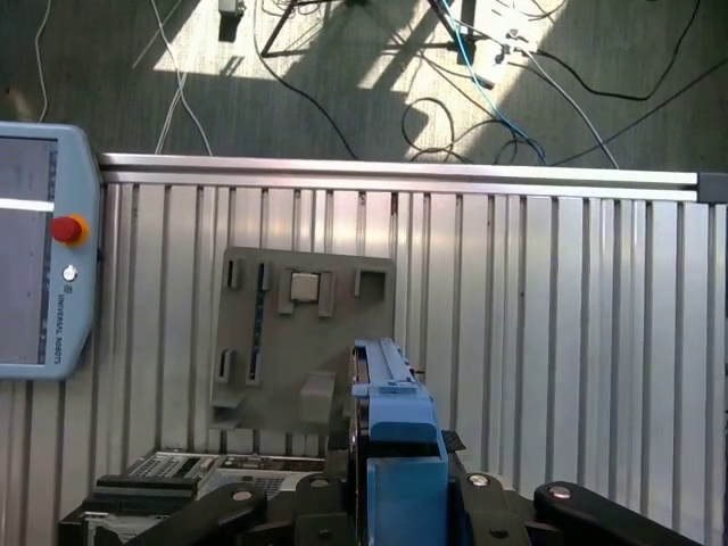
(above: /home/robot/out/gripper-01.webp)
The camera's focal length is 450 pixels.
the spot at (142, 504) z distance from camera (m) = 0.394
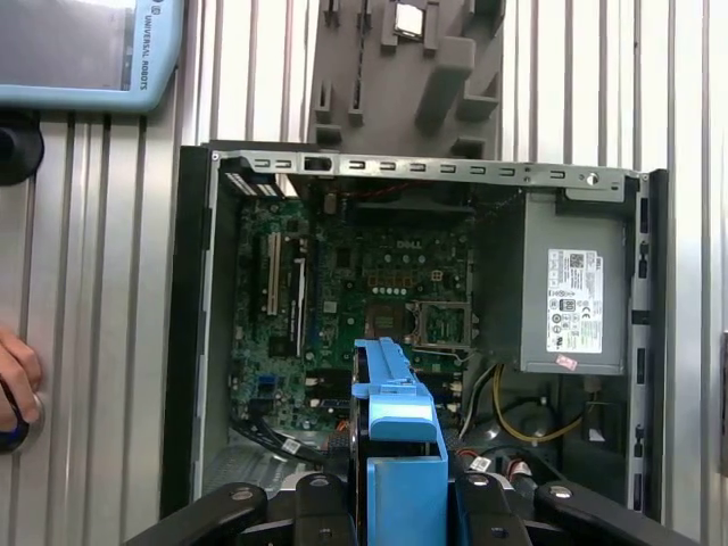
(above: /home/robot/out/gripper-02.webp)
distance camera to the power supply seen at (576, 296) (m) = 0.340
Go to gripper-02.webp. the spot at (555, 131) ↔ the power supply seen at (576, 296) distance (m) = 0.254
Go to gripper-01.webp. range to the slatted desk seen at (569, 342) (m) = 0.555
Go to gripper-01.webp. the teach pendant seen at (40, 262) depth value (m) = 0.517
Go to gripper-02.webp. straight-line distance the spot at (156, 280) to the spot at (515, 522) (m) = 0.481
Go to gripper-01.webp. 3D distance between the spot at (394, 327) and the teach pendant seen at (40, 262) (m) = 0.420
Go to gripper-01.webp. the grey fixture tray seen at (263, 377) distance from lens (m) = 0.539
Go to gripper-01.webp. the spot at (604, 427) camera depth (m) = 0.553
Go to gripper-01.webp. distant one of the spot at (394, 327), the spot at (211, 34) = spot at (211, 34)
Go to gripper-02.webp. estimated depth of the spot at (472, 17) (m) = 0.497
